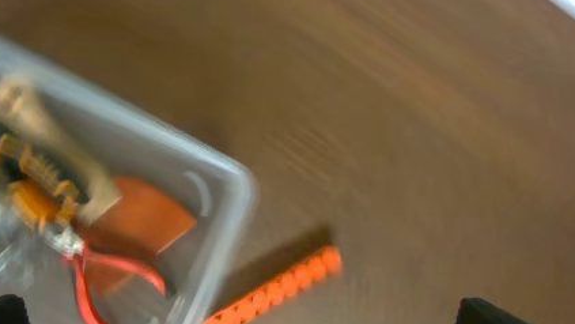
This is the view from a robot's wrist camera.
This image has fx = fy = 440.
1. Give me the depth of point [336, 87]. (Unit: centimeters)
Approximately 37.6 cm.
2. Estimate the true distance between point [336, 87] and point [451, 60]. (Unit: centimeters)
Approximately 10.1 cm.
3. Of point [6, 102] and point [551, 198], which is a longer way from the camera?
Point [551, 198].
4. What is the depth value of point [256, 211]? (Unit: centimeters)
Approximately 36.3 cm.
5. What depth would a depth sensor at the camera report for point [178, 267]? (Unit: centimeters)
Approximately 35.4 cm.
